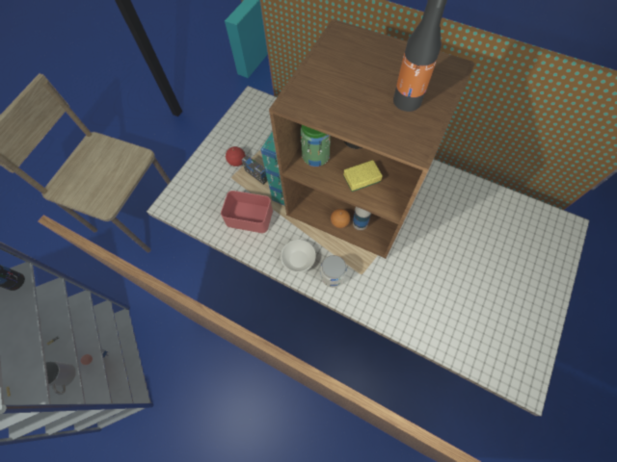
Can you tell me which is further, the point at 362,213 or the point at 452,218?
the point at 452,218

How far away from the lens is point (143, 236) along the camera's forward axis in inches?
87.71

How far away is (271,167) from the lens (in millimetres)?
1057

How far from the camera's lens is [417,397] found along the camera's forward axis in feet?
5.968

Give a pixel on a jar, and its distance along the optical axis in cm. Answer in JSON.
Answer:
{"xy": [314, 146], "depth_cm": 92.1}

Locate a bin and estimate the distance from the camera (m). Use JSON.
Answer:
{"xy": [247, 211], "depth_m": 1.233}

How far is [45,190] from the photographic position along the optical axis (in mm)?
1823

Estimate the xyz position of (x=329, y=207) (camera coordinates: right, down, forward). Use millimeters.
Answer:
(69, -79, 1225)

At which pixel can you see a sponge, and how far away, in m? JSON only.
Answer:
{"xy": [362, 175], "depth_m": 0.955}

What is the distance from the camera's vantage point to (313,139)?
90.0 centimetres

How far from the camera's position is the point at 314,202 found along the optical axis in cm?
123.4

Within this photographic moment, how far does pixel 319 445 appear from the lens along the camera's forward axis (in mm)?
1743

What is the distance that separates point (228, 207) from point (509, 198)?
0.940 meters

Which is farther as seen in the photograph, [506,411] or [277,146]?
[506,411]

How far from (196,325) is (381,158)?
146.1cm

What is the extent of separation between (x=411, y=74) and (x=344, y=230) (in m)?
0.584

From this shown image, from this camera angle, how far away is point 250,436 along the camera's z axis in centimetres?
176.5

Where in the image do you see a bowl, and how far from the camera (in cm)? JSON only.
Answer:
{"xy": [298, 256], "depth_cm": 115.9}

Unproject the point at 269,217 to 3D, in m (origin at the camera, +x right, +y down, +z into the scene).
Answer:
(-0.127, -0.046, 1.195)

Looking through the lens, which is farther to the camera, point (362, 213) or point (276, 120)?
point (362, 213)

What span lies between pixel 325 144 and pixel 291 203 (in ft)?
1.015
